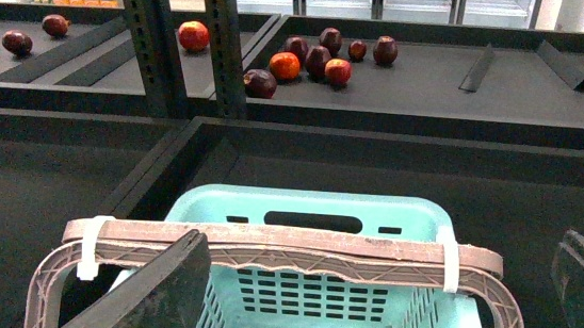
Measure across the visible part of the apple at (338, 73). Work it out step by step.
Real span ~ 7.8 cm
Edge pixels: (338, 59), (338, 86)
Span in pixels = 86 - 59 = 27 px
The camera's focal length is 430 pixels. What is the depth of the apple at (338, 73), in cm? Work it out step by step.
Distance from the camera = focal length * real span / span in pixels = 430 * 7.8 / 27 = 124.2 cm
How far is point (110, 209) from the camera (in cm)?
63.3
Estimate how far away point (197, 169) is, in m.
0.805
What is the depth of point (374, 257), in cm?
26.5
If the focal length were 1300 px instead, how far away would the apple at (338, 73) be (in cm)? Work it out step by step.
Distance from the camera = focal length * real span / span in pixels = 1300 * 7.8 / 27 = 375.6 cm
